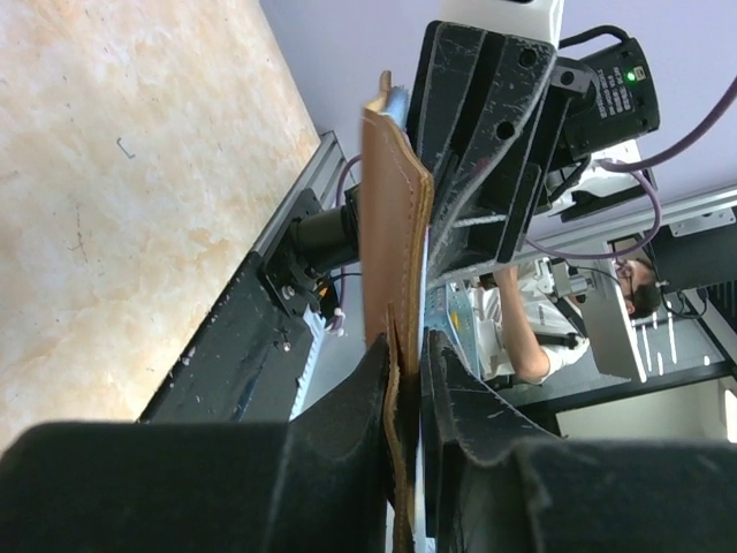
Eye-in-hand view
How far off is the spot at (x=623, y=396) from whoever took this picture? It's roughly 453.1 cm from the lens.
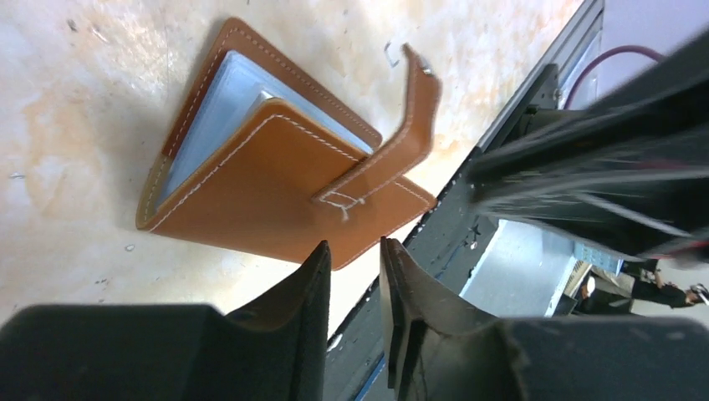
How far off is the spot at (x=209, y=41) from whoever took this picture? It's roughly 13.4 cm from the lens.
